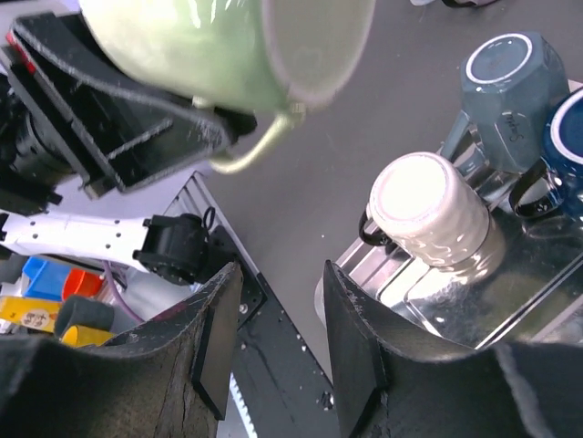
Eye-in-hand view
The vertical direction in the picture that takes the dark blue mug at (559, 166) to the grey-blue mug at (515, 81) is up.
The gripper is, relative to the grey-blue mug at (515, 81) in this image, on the left.
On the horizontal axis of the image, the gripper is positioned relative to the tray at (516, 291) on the left.
